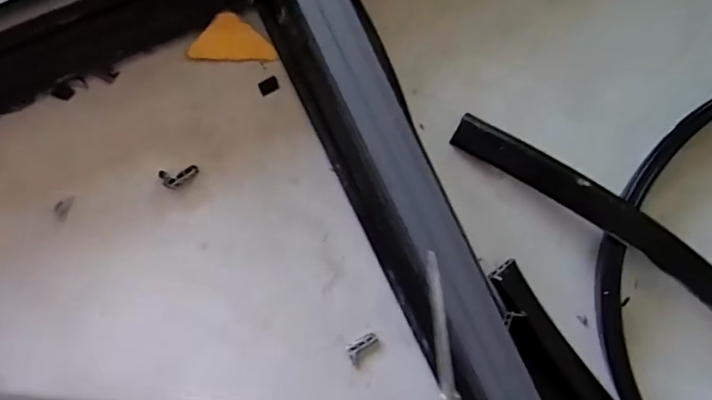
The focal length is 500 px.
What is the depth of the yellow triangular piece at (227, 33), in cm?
42.9
